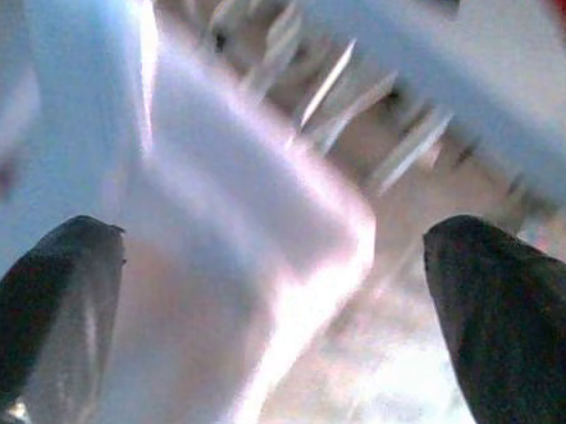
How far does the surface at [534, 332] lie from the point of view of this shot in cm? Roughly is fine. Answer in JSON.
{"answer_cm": 7}

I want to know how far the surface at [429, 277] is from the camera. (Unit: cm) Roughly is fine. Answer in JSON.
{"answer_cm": 10}

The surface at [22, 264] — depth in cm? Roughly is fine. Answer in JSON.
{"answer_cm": 7}

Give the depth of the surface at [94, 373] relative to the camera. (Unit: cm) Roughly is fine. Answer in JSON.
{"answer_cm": 8}

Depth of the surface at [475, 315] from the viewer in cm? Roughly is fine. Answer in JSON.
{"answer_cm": 8}

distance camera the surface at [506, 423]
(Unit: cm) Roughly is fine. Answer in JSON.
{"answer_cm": 8}

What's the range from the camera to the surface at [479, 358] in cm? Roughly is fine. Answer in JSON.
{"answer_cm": 8}

